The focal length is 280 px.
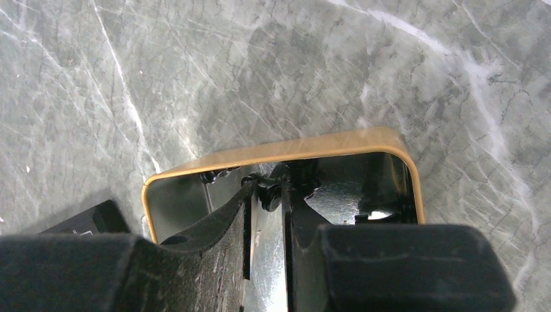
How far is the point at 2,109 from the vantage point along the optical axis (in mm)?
226

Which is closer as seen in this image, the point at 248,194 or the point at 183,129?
the point at 248,194

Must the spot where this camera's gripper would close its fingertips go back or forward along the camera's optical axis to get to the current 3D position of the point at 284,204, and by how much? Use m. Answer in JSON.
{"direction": "back", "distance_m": 0.036}

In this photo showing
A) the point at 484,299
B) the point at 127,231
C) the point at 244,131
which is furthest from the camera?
the point at 127,231

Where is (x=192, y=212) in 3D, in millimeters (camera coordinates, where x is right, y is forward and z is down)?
(-50, 160, 33)

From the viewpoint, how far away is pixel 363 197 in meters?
0.145

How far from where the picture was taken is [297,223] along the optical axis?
91mm

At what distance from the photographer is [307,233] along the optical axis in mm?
81

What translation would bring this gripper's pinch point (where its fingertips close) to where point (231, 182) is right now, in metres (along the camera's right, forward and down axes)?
(-0.023, 0.018, -0.002)

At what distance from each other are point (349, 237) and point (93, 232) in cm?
21.9

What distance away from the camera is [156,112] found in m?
0.177

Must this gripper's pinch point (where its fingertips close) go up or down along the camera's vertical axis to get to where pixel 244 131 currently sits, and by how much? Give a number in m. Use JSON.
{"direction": "up", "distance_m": 0.032}

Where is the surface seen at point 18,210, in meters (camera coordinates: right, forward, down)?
(-0.234, 0.249, 0.049)

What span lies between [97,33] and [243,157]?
0.139 meters

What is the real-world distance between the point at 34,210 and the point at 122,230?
4.16 inches

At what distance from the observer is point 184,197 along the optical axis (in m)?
0.154

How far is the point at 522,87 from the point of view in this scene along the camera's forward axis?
11.5 centimetres

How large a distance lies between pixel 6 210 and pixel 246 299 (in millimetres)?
243

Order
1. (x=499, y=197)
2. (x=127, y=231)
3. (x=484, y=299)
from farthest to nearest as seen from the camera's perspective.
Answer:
1. (x=127, y=231)
2. (x=499, y=197)
3. (x=484, y=299)

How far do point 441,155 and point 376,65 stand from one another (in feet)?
0.169

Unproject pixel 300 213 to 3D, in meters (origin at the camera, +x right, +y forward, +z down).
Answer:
(0.007, 0.100, 0.021)

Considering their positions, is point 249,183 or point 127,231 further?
point 127,231

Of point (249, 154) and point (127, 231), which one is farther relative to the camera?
point (127, 231)

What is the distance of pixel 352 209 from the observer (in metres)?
0.148

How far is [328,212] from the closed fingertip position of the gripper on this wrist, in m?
0.034

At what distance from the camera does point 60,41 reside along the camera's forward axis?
19.1cm

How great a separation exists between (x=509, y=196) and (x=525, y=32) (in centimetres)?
6.9
